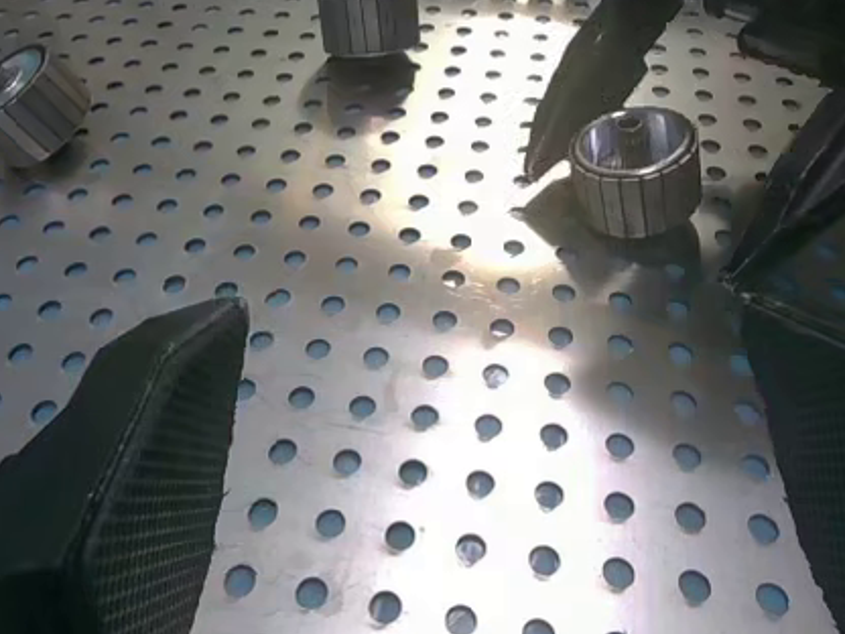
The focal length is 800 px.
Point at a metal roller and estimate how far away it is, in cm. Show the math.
Pixel: (634, 159)
Endpoints: (571, 172), (699, 172)
Apparent span = 699 - 571 = 128 px
Physical span ≈ 3.4 cm
Distance = focal length · physical span / apparent span = 800 · 3.4 / 128 = 21.2 cm
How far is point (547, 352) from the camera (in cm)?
20.0
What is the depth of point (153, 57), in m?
0.300
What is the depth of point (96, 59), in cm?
30.2
